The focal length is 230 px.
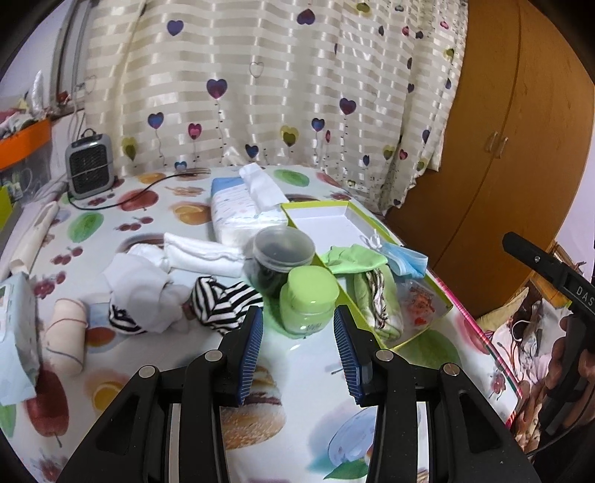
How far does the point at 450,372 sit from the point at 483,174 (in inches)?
39.64

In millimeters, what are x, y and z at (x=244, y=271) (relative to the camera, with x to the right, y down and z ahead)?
(-64, 23, 273)

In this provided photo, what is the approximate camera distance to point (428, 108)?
0.70m

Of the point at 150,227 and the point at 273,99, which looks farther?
the point at 273,99

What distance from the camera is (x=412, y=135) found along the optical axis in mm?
802

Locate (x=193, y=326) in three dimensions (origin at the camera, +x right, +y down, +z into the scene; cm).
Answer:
(-10.8, 7.8, 21.3)

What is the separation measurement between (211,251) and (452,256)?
102.9 cm

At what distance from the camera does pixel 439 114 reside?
71.1 centimetres

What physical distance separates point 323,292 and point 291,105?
0.65 meters

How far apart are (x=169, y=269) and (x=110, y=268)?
0.312 ft

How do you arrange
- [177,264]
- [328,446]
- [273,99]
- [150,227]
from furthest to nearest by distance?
[273,99] → [150,227] → [177,264] → [328,446]

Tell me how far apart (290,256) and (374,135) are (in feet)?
2.64

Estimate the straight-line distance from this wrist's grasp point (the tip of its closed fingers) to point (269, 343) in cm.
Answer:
11.1

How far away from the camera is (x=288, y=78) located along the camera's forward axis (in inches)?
21.53

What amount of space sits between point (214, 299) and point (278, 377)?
0.10m

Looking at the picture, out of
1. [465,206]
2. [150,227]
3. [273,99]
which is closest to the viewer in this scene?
[150,227]

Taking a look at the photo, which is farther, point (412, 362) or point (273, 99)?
point (273, 99)

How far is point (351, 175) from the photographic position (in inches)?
35.85

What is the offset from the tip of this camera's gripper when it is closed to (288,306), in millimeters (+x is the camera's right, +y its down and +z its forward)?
(-8, 17, 84)

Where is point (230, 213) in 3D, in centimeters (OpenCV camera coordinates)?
(-8.1, -4.8, 27.0)

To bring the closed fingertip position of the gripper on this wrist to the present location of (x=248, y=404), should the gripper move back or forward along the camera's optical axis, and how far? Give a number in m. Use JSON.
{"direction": "forward", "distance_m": 0.036}

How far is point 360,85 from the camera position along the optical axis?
0.65 meters

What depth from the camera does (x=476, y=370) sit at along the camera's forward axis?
21.6 cm

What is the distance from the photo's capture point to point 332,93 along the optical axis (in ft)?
2.06

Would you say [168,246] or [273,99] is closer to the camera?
[168,246]

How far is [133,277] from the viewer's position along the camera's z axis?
0.16 m

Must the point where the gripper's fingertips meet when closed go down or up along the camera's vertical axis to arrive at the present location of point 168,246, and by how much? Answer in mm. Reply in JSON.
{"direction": "up", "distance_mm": 41}
